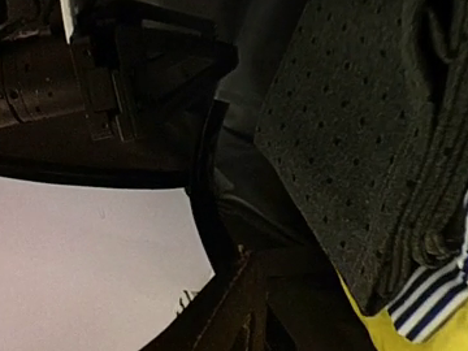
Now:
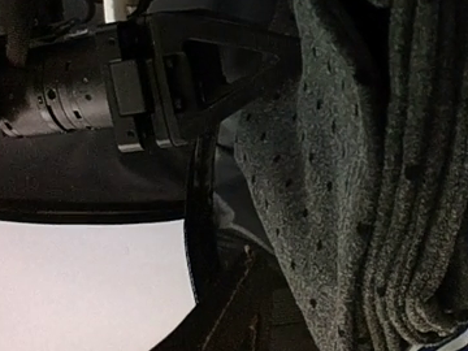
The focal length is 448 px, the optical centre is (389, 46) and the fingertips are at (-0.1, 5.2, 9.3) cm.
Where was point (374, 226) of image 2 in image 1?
[417, 182]
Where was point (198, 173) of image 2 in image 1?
[204, 152]
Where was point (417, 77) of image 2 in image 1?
[462, 102]
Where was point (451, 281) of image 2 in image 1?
[452, 221]
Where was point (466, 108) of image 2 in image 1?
out of view
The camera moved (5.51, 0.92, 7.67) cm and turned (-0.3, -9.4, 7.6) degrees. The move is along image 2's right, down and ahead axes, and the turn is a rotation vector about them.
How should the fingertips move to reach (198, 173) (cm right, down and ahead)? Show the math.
Match in image 1: (204, 152)
Lens distortion: noticeable, but triangulation still works here
Corrected for the turn = (204, 152) rotated by (0.3, 9.4, -7.6) degrees = (300, 162)
Disparity in x = 300 - 198 = 102 px
Pixels from centre = 300 - 389 = -89 px
Depth = (focal length × move right - pixels from centre × move ahead) / disparity = (448 × 5.51 - (-89) × 7.67) / 102 = (2468.48 - (-682.63)) / 102 = 3151.11 / 102 = 30.9 cm
Right of the camera ≈ -14.5 cm
Down from the camera ≈ 9.6 cm
From the fingertips = (right, down, depth) - fingertips = (-14.5, 9.6, 30.9) - (-0.1, 5.2, 9.3) = (-14.4, 4.4, 21.6) cm
Would closing now pinch that exact spot? no
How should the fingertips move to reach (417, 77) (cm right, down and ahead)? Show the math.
Match in image 1: (462, 102)
Lens distortion: small
Corrected for the turn = (462, 102) rotated by (0.3, 9.4, -7.6) degrees = (547, 86)
Disparity in x = 547 - 417 = 130 px
Pixels from centre = 547 - 389 = 158 px
Depth = (focal length × move right - pixels from centre × move ahead) / disparity = (448 × 5.51 - 158 × 7.67) / 130 = (2468.48 - 1211.86) / 130 = 1256.62 / 130 = 9.7 cm
Right of the camera = (x - centre x) × depth / focal length = (417 - 389) × 9.7 / 448 = 0.6 cm
Down from the camera = (y - centre y) × depth / focal length = (77 - 46) × 9.7 / 448 = 0.7 cm
From the fingertips = (right, down, depth) - fingertips = (0.6, 0.7, 9.7) - (-0.1, 5.2, 9.3) = (0.7, -4.5, 0.4) cm
Would closing now pinch that exact spot? no
